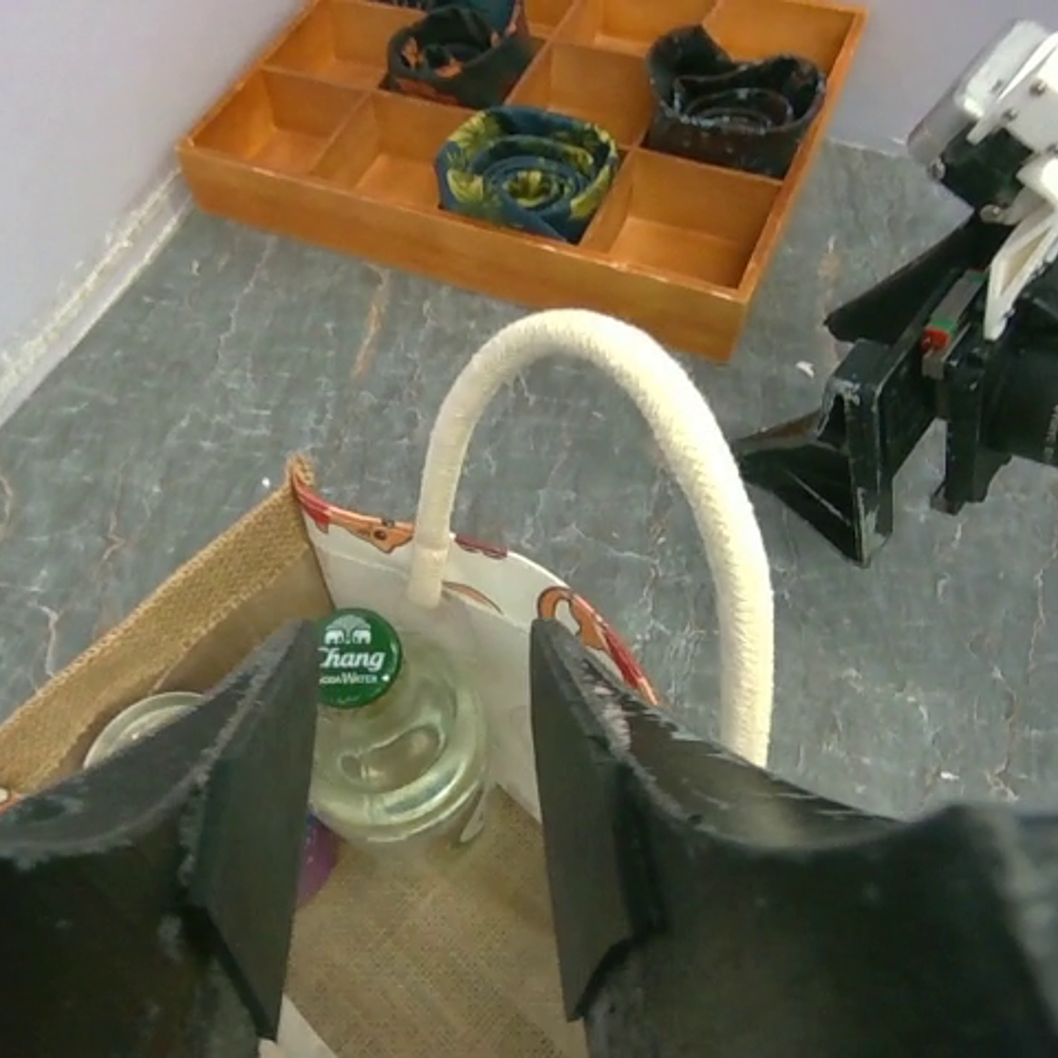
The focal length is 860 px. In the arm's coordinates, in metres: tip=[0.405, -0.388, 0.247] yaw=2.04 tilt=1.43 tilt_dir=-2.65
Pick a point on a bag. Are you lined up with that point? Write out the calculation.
Bag: pixel (428, 957)
Going straight down, the gripper lands at: (495, 871)
Offset right in the picture ≈ -0.027 m
Offset up in the picture ≈ -0.031 m
Picture right, in the arm's axes = (cos(yaw), sin(yaw)) = (cos(2.04), sin(2.04)) = (-0.452, 0.892)
Picture up, in the arm's axes = (-sin(yaw), cos(yaw)) = (-0.892, -0.452)
Move = offset right × picture right + offset up × picture up = -0.027 × (-0.452, 0.892) + (-0.031) × (-0.892, -0.452) = (0.040, -0.010) m
New position = tip + move = (0.405, -0.388) + (0.040, -0.010) = (0.445, -0.398) m
Distance to move = √(0.040² + (-0.010)²) = 0.041 m
Lined up (within 0.02 m)? 0.041 ≥ 0.02, so no
